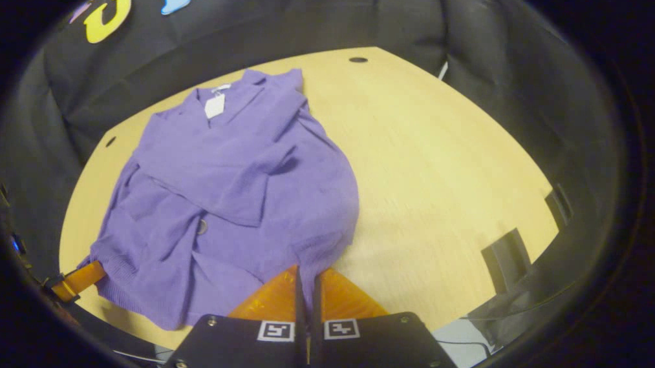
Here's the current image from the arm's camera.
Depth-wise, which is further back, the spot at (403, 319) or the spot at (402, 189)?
The spot at (402, 189) sits farther back.

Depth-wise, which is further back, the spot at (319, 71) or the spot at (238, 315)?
The spot at (319, 71) sits farther back.

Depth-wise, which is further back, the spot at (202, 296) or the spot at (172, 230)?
The spot at (172, 230) sits farther back.

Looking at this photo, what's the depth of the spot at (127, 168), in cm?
Maybe 27.0 cm.

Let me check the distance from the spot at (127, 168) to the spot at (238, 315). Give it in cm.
41.6 cm

